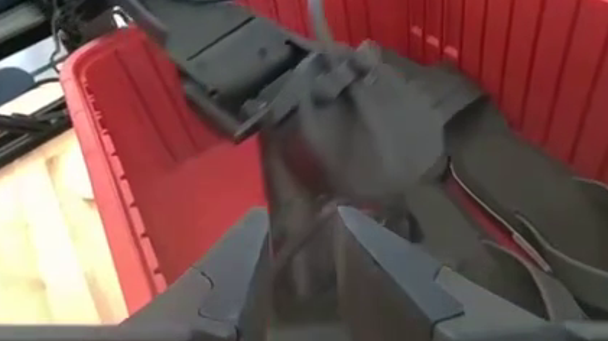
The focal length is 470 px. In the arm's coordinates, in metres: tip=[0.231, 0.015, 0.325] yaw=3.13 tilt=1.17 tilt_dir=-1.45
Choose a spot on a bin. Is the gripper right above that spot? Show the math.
Bin: at (592, 49)
Where the gripper would land: below the image
Error right in the image ~ 0.213 m
Error up in the image ~ 0.257 m
Image right, in the arm's axes = (cos(yaw), sin(yaw)) = (cos(3.13), sin(3.13)) = (-1.000, 0.012)
Image up, in the arm's axes = (-sin(yaw), cos(yaw)) = (-0.012, -1.000)
Move = error right * image right + error up * image up = 0.213 * (-1.000, 0.012) + 0.257 * (-0.012, -1.000) = (-0.216, -0.254) m
Goal = tip + move = (0.231, 0.015) + (-0.216, -0.254) = (0.015, -0.239) m
Length of the move = sqrt((-0.216)**2 + (-0.254)**2) = 0.333 m
Lined up (within 0.02 m)? 0.333 >= 0.02, so no
